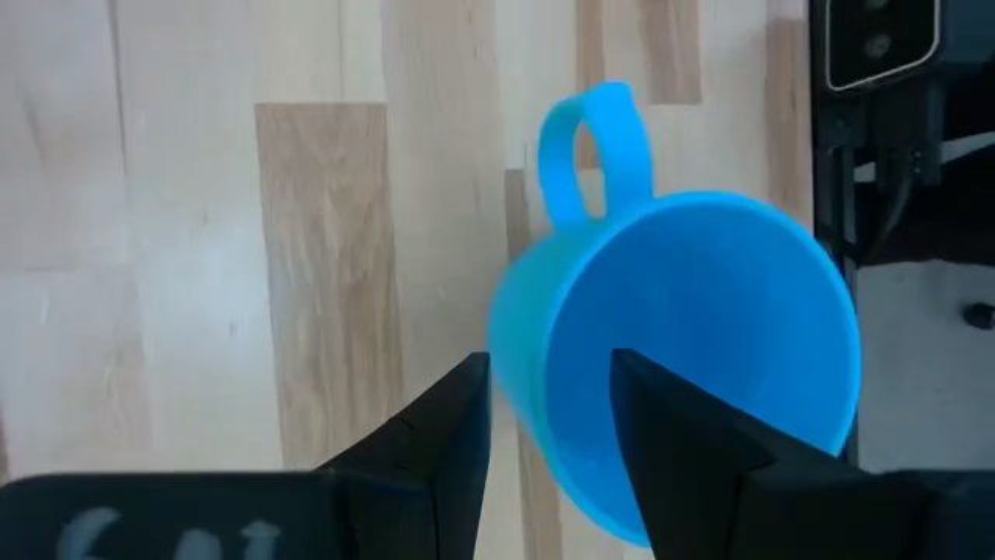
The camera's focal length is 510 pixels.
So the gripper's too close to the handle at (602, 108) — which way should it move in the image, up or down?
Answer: down
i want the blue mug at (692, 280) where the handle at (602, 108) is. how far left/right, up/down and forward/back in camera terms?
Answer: left by 36 mm, up by 41 mm and back by 37 mm
